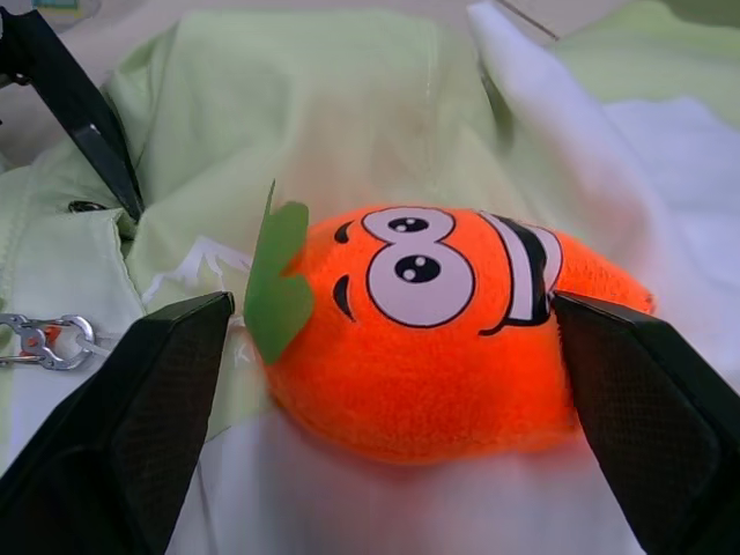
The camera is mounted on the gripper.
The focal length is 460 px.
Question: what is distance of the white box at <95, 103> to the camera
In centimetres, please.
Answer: There isn't a white box in this view.

